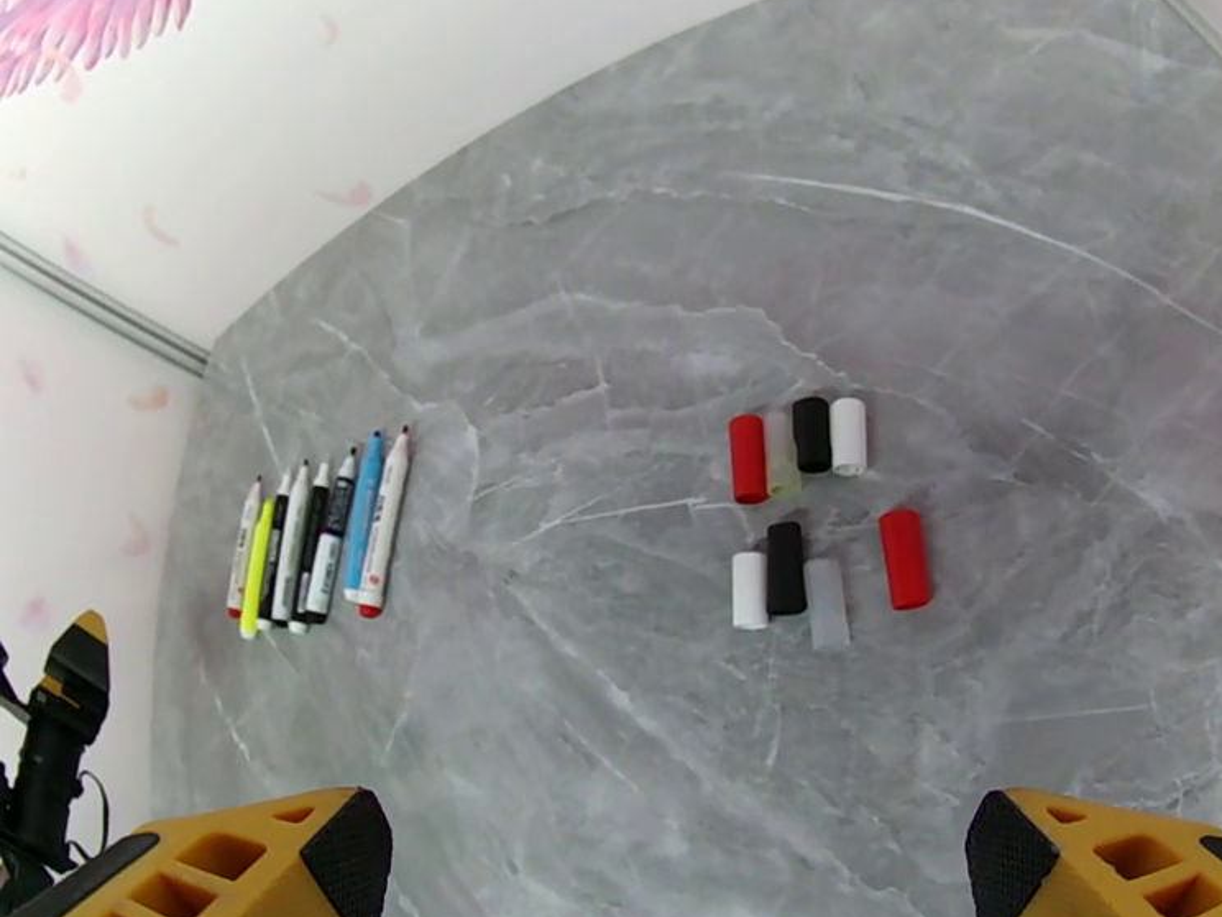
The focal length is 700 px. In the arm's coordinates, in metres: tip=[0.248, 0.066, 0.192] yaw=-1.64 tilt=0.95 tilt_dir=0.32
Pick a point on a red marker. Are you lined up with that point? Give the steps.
Red marker: at (900, 528)
Where the gripper would land if it went straight down: (905, 776)
Error right in the image ≈ 0.007 m
Error up in the image ≈ 0.099 m
Image right, in the arm's axes = (cos(yaw), sin(yaw)) = (cos(-1.64), sin(-1.64)) = (-0.069, -0.998)
Image up, in the arm's axes = (-sin(yaw), cos(yaw)) = (0.998, -0.069)
Move = error right * image right + error up * image up = 0.007 * (-0.069, -0.998) + 0.099 * (0.998, -0.069) = (0.098, -0.014) m
Goal = tip + move = (0.248, 0.066) + (0.098, -0.014) = (0.346, 0.052) m
Length of the move = sqrt(0.098^2 + (-0.014)^2) = 0.099 m
Lined up (within 0.02 m)? 0.099 >= 0.02, so no
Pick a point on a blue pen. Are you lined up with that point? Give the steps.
Blue pen: at (372, 469)
Where the gripper would land if it went straight down: (905, 776)
Error right in the image ≈ -0.333 m
Error up in the image ≈ 0.197 m
Image right, in the arm's axes = (cos(yaw), sin(yaw)) = (cos(-1.64), sin(-1.64)) = (-0.069, -0.998)
Image up, in the arm's axes = (-sin(yaw), cos(yaw)) = (0.998, -0.069)
Move = error right * image right + error up * image up = -0.333 * (-0.069, -0.998) + 0.197 * (0.998, -0.069) = (0.220, 0.319) m
Goal = tip + move = (0.248, 0.066) + (0.220, 0.319) = (0.468, 0.385) m
Length of the move = sqrt(0.220^2 + 0.319^2) = 0.388 m
Lined up (within 0.02 m)? 0.388 >= 0.02, so no
